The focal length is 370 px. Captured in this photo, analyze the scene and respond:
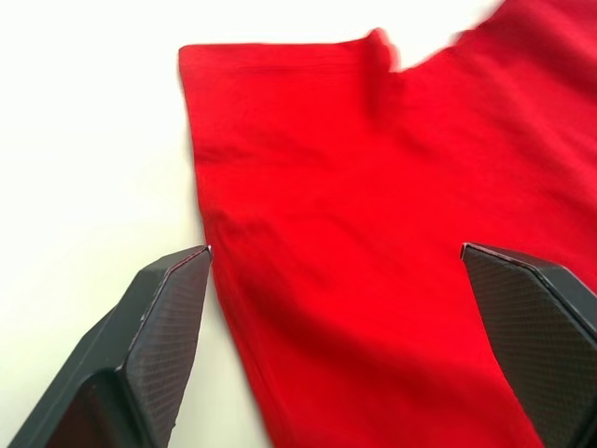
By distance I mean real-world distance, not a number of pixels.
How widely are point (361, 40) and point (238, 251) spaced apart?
161mm

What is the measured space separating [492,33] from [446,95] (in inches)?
3.13

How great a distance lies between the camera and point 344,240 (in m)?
0.16

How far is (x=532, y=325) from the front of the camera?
71mm

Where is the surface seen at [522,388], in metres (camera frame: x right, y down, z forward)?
(0.047, 0.034, 0.075)

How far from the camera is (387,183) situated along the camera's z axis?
0.584 ft

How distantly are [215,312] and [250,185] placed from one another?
0.06m

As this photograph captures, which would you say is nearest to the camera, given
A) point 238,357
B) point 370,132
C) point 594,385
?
point 594,385

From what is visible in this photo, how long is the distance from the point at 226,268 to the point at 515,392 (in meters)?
0.10

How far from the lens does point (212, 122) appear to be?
0.595ft

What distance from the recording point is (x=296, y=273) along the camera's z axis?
13.9cm

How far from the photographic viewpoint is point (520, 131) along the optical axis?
20.3 cm

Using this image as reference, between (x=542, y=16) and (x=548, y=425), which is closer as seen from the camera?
(x=548, y=425)

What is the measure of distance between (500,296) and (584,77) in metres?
0.23

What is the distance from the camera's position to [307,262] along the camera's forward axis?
14.2 cm

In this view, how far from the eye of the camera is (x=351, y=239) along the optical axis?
0.16 meters

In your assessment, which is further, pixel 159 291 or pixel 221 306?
pixel 221 306

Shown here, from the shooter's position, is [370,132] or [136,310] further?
[370,132]

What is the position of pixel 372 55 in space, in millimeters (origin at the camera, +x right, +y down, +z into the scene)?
(45, -101, 219)

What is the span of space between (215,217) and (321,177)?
52mm

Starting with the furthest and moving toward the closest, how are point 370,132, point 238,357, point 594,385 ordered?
point 370,132, point 238,357, point 594,385

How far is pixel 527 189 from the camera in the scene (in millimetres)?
187

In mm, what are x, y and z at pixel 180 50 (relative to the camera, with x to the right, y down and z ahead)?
(-66, -98, 206)
